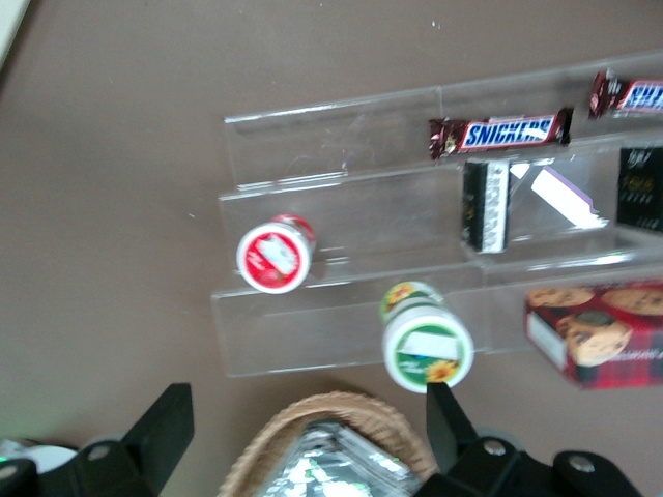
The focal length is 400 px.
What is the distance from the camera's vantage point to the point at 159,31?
439mm

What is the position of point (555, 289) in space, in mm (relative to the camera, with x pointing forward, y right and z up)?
(321, 177, -33)

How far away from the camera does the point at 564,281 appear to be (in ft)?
1.100

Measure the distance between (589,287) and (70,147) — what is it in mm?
560

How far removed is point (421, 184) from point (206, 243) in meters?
0.266

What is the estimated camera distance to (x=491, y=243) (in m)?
0.331

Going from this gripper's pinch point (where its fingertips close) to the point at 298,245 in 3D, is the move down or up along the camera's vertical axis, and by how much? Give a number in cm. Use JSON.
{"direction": "up", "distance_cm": 5.6}

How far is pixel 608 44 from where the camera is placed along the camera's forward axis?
424 millimetres

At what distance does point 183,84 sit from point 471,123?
319 mm

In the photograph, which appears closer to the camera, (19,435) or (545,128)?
(545,128)

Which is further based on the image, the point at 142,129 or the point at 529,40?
the point at 142,129

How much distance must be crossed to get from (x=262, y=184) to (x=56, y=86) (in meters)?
0.262

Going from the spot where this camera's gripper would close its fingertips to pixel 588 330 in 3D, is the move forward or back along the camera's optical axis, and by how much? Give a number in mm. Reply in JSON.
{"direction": "forward", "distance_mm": 97}

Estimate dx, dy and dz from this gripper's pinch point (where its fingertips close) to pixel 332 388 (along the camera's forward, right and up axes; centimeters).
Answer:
(36.6, 0.4, -12.9)

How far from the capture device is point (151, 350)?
519 mm

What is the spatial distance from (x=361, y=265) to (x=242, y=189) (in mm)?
165

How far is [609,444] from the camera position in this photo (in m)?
0.522

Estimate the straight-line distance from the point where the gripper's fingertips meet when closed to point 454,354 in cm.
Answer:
13.0

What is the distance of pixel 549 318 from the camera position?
0.284 m

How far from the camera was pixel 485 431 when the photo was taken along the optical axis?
1.717 feet

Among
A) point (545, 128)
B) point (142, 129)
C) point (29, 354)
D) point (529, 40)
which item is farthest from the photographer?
point (29, 354)

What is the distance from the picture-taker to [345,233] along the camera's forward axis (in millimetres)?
476

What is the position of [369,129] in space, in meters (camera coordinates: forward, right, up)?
(0.452, 0.037, 0.135)

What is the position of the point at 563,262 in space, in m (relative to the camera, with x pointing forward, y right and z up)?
(0.340, 0.194, -0.012)

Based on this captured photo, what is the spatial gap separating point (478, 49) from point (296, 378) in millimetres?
447

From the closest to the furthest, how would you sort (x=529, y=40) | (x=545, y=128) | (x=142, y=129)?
(x=545, y=128) < (x=529, y=40) < (x=142, y=129)

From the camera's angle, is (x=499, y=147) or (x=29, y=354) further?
(x=29, y=354)
